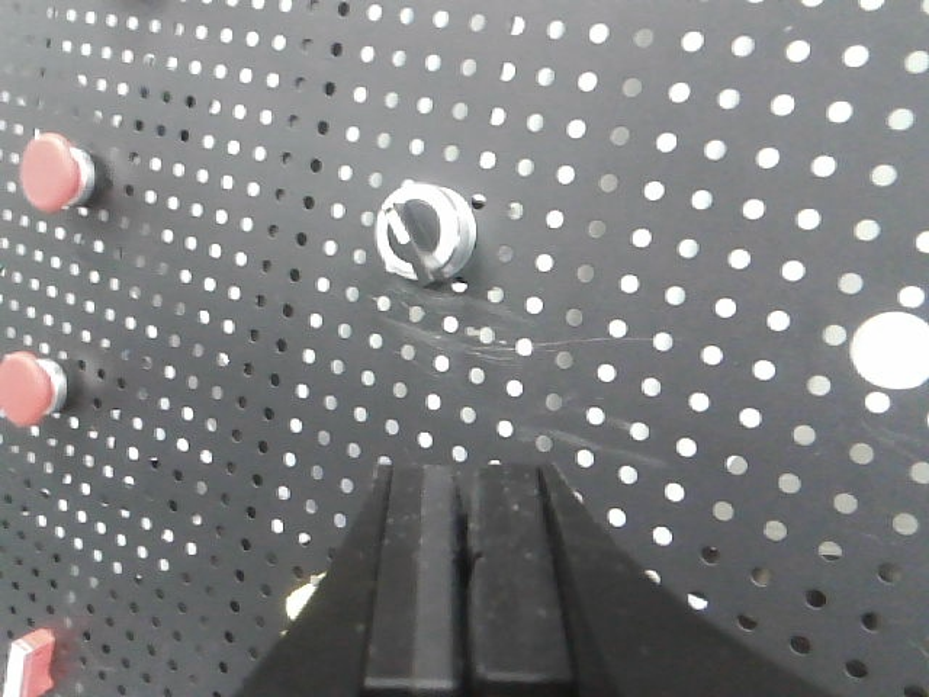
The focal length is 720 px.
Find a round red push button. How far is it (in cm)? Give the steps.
Position in the image: (55, 170)
Endpoints: (56, 134), (56, 211)
Size in the image = 211 - 134 = 77 px
Real size ≈ 3.7 cm
Depth = focal length × real size / size in the image = 720 × 3.7 / 77 = 34.6 cm
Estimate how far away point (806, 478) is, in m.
0.232
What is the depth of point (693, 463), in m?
0.248
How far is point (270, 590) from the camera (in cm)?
34.8
